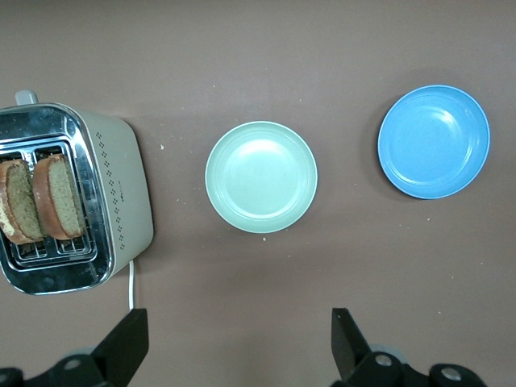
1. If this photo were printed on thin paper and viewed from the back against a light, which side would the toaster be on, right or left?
right
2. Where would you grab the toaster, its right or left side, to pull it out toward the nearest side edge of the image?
left
